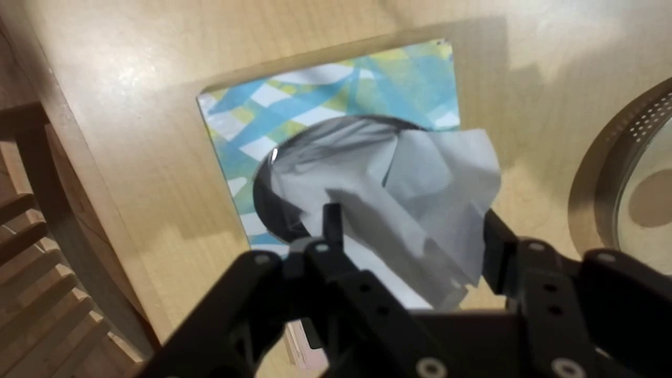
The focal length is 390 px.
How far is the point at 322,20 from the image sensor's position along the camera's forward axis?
27.4 cm

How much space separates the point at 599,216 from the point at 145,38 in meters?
0.392

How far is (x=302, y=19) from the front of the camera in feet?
0.897

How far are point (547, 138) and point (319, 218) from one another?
0.786 feet

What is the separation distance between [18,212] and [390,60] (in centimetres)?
58.9

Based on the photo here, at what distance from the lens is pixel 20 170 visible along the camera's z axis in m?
0.519

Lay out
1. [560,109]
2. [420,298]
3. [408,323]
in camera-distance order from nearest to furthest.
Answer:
[408,323] → [420,298] → [560,109]

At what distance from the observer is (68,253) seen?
0.581m

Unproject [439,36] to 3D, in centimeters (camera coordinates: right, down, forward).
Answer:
(7.4, -11.2, 28.1)

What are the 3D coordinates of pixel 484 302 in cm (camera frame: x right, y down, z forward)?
(14.2, 11.0, 37.5)

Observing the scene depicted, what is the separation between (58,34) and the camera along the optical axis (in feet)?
0.891

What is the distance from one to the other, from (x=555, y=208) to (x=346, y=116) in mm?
259

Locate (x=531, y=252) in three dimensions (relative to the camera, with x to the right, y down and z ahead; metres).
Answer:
(0.061, 0.020, 0.122)

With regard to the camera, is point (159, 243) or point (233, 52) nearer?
point (233, 52)

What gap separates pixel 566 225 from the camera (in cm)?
34.7

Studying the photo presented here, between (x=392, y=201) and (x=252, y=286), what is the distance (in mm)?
72

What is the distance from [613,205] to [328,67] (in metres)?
0.279

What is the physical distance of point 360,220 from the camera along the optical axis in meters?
0.158

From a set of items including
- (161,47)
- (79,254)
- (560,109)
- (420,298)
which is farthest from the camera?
(79,254)

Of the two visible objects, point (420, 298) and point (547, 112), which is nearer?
point (420, 298)

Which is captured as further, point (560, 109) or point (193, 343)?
point (560, 109)

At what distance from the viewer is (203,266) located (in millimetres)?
346

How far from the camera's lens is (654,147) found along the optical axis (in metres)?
0.321
